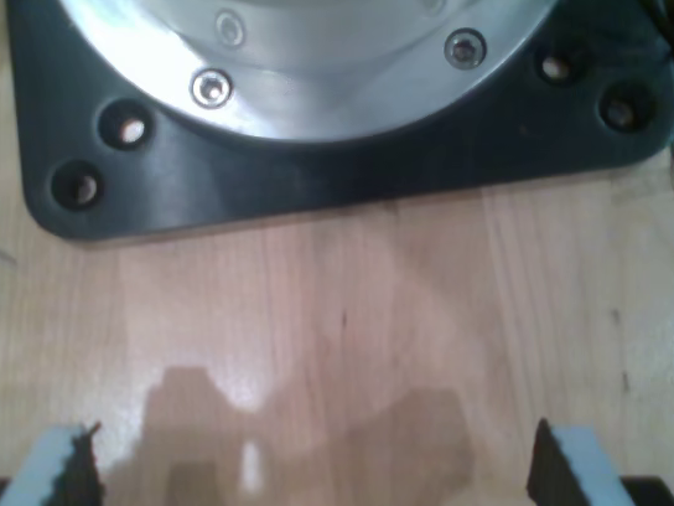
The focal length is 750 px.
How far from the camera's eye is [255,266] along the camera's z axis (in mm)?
173

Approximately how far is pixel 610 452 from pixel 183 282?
0.333 ft

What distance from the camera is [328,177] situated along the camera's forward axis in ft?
0.555

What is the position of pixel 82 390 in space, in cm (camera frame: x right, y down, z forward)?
(-5.8, 3.1, 17.2)

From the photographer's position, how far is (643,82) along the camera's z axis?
0.169 metres

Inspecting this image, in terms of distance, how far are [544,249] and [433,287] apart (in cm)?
2.6

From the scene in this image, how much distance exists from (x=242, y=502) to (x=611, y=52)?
129 mm

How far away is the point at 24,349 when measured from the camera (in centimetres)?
17.4

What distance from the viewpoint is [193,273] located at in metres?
0.173

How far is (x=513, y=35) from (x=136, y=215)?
91 millimetres

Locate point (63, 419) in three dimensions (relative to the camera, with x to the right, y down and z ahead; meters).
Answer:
(-0.062, 0.038, 0.172)

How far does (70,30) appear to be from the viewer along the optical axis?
17.3 centimetres

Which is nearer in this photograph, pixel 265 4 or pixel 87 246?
pixel 265 4

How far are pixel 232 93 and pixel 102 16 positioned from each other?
0.032 meters

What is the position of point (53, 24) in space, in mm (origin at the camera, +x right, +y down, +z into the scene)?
(-65, -52, 173)

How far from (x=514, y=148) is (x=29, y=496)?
118mm

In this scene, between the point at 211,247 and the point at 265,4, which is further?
the point at 211,247

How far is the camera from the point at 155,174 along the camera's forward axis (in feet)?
0.559

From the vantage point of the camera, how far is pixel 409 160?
6.65 inches

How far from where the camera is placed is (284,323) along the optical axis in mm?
171
